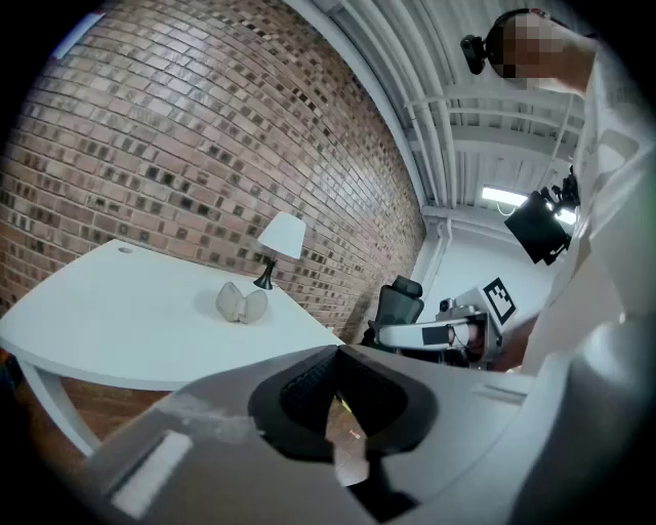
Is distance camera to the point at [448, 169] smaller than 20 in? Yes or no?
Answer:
No
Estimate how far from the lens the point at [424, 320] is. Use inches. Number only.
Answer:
88.1
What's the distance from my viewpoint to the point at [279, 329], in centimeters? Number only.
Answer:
43.3
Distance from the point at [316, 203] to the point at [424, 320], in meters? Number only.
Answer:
2.446
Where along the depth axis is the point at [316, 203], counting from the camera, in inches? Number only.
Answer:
35.8
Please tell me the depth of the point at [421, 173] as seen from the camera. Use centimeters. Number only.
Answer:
188.8
